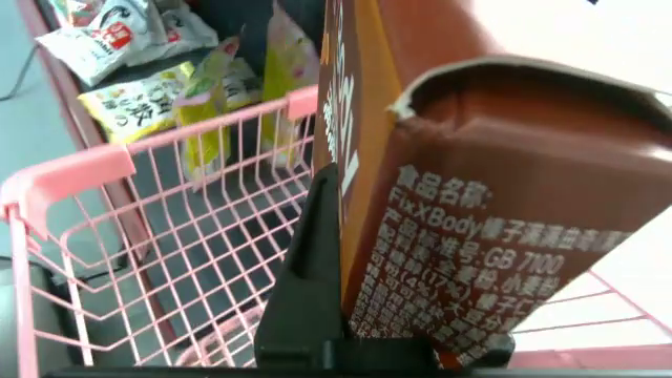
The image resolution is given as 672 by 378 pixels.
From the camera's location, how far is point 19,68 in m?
1.266

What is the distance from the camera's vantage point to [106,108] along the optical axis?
1.734 feet

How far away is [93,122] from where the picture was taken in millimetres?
525

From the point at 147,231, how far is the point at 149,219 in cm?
1.7

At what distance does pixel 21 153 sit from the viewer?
104.8 centimetres

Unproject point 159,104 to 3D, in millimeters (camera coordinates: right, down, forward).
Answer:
(-286, -137, 551)

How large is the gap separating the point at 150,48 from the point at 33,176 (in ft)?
1.604

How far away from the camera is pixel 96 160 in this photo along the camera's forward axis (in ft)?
0.838

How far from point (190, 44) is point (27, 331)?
2.099ft

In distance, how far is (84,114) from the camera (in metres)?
0.530

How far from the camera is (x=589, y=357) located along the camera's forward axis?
289mm

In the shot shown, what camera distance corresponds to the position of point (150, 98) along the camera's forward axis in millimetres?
557

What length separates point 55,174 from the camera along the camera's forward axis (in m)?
0.242

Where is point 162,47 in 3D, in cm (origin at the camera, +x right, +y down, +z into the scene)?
(-33.1, -26.9, 64.8)

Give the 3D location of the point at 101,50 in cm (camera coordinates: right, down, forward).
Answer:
(-40.2, -23.7, 58.1)

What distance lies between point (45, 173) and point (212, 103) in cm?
18.3
